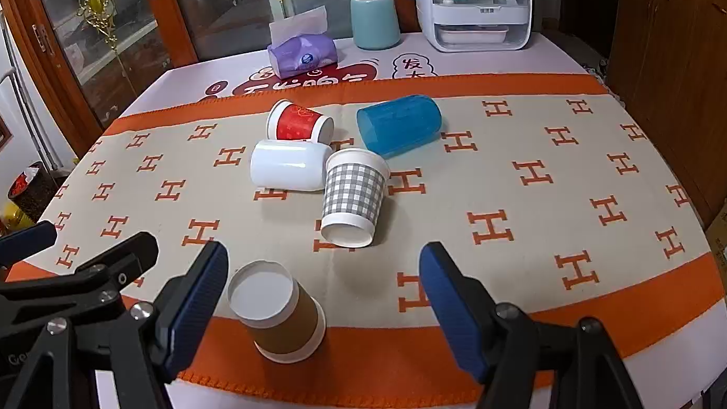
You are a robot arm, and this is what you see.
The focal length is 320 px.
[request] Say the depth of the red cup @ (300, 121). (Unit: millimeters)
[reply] Approximately 434 millimeters.
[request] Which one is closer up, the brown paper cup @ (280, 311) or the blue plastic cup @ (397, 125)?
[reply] The brown paper cup is in front.
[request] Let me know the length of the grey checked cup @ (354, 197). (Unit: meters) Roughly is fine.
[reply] I'd put the grey checked cup @ (354, 197) at 0.11 meters.
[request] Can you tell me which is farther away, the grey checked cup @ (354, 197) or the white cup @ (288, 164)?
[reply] The white cup, by depth.
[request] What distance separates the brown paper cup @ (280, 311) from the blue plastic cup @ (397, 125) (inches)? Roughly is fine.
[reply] The distance is about 11 inches.
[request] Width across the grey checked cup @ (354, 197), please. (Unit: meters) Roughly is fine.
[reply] I'd say 0.06 meters.
